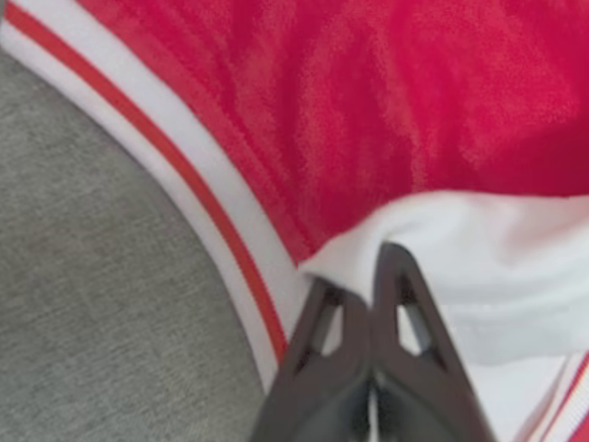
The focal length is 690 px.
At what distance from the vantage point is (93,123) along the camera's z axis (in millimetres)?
146

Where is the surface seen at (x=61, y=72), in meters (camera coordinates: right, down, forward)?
(-0.044, -0.028, 0.137)

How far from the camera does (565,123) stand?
0.524 ft

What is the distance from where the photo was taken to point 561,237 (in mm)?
138

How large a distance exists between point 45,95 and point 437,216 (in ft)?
0.265

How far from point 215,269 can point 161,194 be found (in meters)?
0.020

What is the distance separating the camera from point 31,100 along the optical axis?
0.143m

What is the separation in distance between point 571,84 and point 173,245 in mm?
99

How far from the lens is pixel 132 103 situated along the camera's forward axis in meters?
0.142

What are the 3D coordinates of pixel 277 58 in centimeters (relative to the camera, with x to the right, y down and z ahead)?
(-0.3, -3.4, 14.5)

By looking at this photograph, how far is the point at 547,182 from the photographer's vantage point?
0.527ft

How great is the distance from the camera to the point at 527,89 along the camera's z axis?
157 mm

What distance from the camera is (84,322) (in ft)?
0.501

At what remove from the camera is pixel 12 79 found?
141 millimetres

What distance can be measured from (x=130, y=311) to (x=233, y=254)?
2.5 cm

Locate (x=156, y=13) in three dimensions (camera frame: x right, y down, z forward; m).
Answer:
(-0.027, -0.041, 0.139)

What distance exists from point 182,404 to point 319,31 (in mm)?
88

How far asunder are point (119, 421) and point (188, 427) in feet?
0.050
